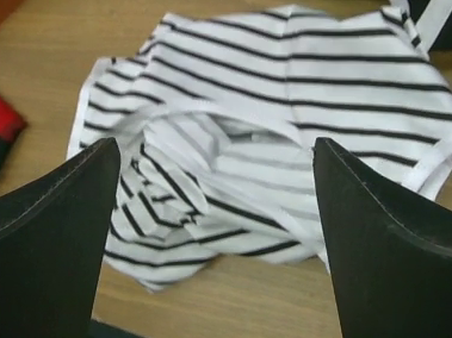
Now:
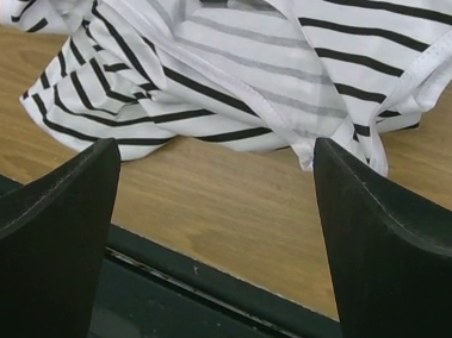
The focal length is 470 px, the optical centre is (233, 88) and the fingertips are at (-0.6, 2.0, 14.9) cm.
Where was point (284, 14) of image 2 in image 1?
[299, 144]
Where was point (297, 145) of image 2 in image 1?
[323, 254]
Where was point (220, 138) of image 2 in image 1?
[256, 253]
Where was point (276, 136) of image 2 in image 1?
[304, 247]
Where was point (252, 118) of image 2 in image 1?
[282, 233]
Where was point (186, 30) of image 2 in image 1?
[221, 163]
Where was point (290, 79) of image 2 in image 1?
[311, 197]
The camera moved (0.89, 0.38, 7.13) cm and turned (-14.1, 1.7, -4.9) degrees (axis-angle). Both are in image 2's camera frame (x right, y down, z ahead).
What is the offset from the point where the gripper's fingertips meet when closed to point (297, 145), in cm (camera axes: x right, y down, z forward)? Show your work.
In image 1: (323, 254)
Lens distortion: small
With the camera's turn undone = (323, 254) rotated by (14.1, -1.7, 4.9) degrees = (295, 138)
Shift in y = 138 - 145 = -7 px, too small to triangulate
Depth ~ 27.7 cm
Right of the camera = (x - centre x) * depth / focal length = (297 - 233) * 27.7 / 470 = 3.8 cm
Down from the camera = (y - centre y) * depth / focal length = (145 - 88) * 27.7 / 470 = 3.4 cm
From the fingertips = (right, down, depth) - fingertips = (3.8, 3.4, 27.7) - (-0.6, 2.0, 14.9) = (4.4, 1.4, 12.8) cm
Between the fingers? no
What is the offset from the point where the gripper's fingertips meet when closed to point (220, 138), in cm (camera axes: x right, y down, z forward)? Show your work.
In image 1: (256, 253)
Lens distortion: small, but the shift is too small to rely on once the turn is undone
Depth ~ 29.4 cm
Right of the camera = (x - centre x) * depth / focal length = (220 - 233) * 29.4 / 470 = -0.8 cm
Down from the camera = (y - centre y) * depth / focal length = (138 - 88) * 29.4 / 470 = 3.1 cm
From the fingertips = (right, down, depth) - fingertips = (-0.8, 3.1, 29.4) - (-0.6, 2.0, 14.9) = (-0.2, 1.1, 14.5) cm
Between the fingers? no
